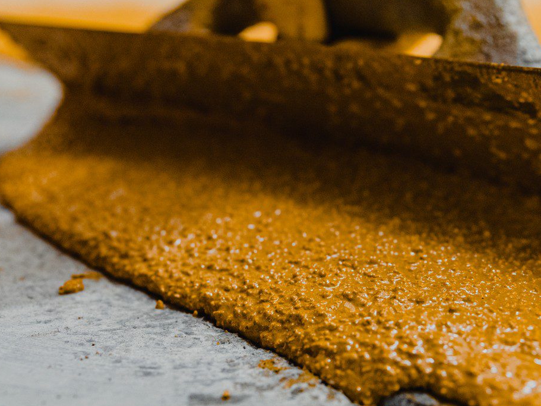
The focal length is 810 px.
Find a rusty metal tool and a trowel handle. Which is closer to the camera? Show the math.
Rusty metal tool: at (442, 98), depth ≈ 36.3 cm
Trowel handle: at (389, 9), depth ≈ 41.6 cm
Compare the depths: 36.3 < 41.6
Closer: rusty metal tool
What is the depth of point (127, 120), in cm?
50.2
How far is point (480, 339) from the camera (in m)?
0.28
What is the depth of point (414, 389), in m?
0.26
